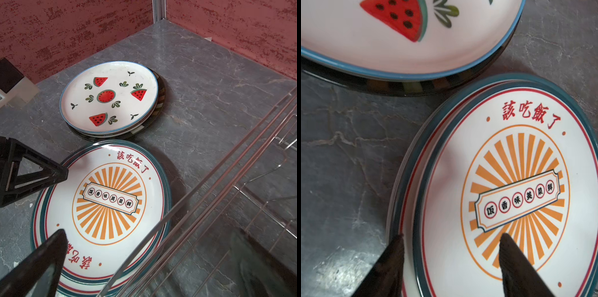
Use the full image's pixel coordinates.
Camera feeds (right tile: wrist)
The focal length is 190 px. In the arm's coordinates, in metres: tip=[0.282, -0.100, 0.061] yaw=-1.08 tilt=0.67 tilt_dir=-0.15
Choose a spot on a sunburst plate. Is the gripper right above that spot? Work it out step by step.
Sunburst plate: pixel (515, 173)
Where the gripper would land: (435, 231)
Gap right in the image ≈ 0.069 m
Gap up in the image ≈ 0.025 m
Image right, in the arm's axes = (cos(yaw), sin(yaw)) = (cos(-1.08), sin(-1.08)) = (0.471, -0.882)
Image up, in the arm's axes = (-sin(yaw), cos(yaw)) = (0.882, 0.471)
Move = gap right × image right + gap up × image up = 0.069 × (0.471, -0.882) + 0.025 × (0.882, 0.471) = (0.055, -0.049) m
Target = tip + move = (0.282, -0.100) + (0.055, -0.049) = (0.337, -0.149) m
Length of the move = √(0.055² + (-0.049)²) = 0.074 m
Lined up (within 0.02 m)? 0.074 ≥ 0.02, so no
